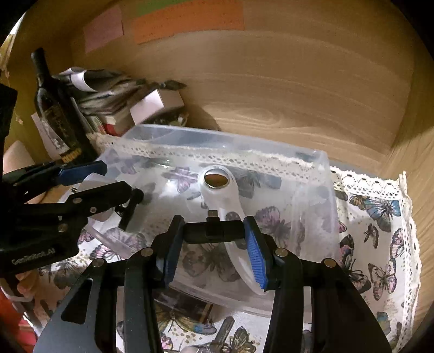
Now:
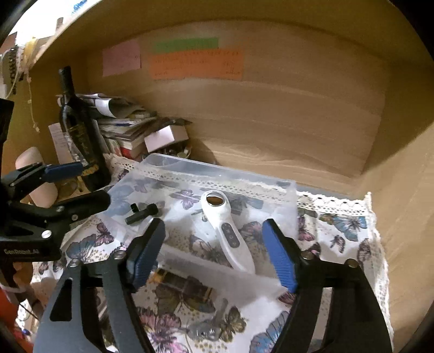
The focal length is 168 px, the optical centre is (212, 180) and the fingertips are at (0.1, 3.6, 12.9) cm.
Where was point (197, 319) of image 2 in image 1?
[193, 342]
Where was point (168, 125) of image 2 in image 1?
[156, 89]
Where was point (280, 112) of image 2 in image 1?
[295, 67]
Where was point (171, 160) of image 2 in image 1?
[161, 131]
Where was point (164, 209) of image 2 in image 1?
[153, 194]
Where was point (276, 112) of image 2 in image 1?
[290, 67]
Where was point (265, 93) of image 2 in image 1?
[274, 44]
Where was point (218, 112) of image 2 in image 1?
[218, 70]
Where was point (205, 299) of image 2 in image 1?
[203, 317]
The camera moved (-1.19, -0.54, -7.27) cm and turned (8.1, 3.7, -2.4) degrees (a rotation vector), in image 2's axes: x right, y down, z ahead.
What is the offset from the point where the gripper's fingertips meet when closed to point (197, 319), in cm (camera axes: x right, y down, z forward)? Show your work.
In image 1: (193, 342)
Lens distortion: too large to triangulate
Depth by eye ≈ 14.6 cm
Right of the camera ≈ -1.8 cm
Down from the camera ≈ 16.5 cm
From the fingertips = (right, down, depth) - fingertips = (-1.8, 16.5, 14.6) - (0.1, 3.6, 12.9) = (-1.9, 12.9, 1.7) cm
Is that point where the fingertips would close? no
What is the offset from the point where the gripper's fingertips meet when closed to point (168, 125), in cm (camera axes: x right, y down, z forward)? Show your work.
In image 1: (156, 89)
Lens distortion: too large to triangulate
Depth by eye ≈ 31.7 cm
Right of the camera ≈ -8.9 cm
Down from the camera ≈ -11.0 cm
From the fingertips = (right, down, depth) - fingertips = (-8.9, -11.0, 31.7) - (0.1, 3.6, 12.9) = (-9.0, -14.6, 18.8) cm
Is that point where the fingertips would close? no
